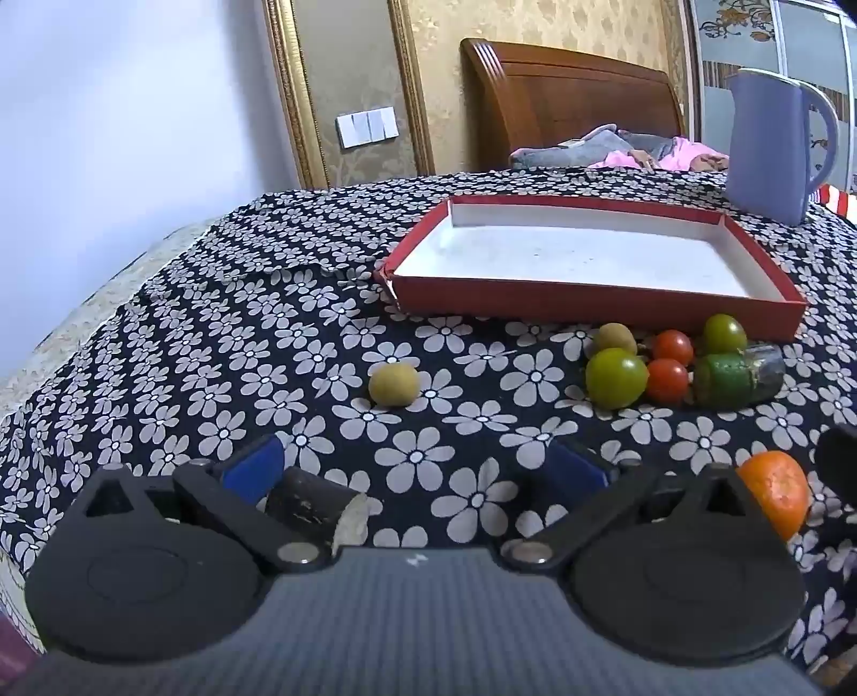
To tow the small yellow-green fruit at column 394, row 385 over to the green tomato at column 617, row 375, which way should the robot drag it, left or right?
right

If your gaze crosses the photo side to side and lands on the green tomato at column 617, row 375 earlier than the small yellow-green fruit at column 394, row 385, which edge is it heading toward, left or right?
left

